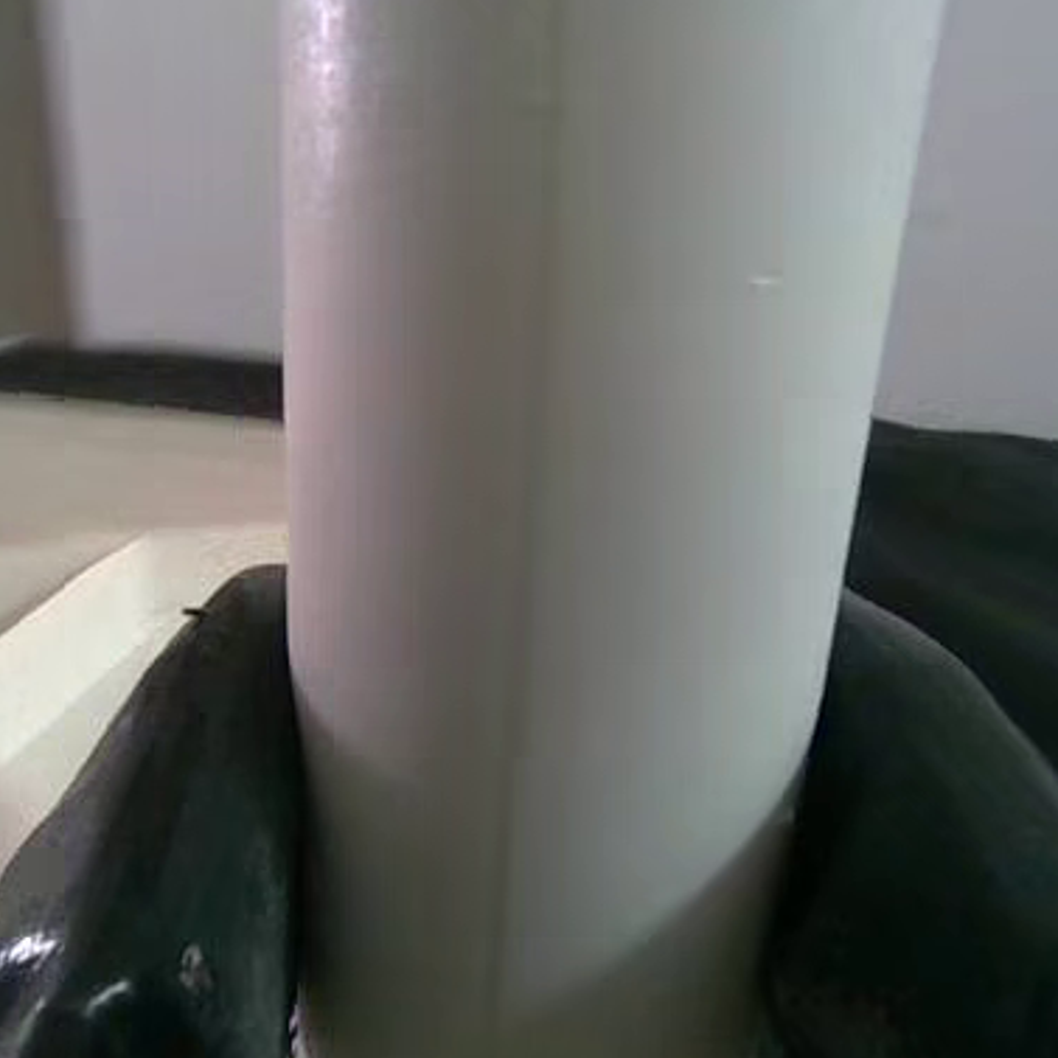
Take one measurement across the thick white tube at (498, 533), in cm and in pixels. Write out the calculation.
Actual span ≈ 3.2 cm
Endpoints: (293, 533), (846, 533)
Span in the image = 846 − 293 = 553 px
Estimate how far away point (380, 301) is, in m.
0.060
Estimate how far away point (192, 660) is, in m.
0.072
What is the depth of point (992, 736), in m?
0.064
